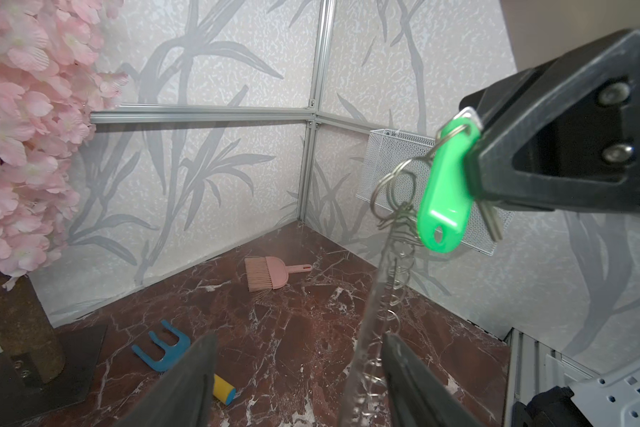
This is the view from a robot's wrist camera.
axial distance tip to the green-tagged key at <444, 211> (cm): 1.4
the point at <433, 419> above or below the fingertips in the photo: below
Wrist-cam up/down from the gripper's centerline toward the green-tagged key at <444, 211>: up
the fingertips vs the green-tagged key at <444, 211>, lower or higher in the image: lower
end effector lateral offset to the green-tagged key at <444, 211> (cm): 5.2 right
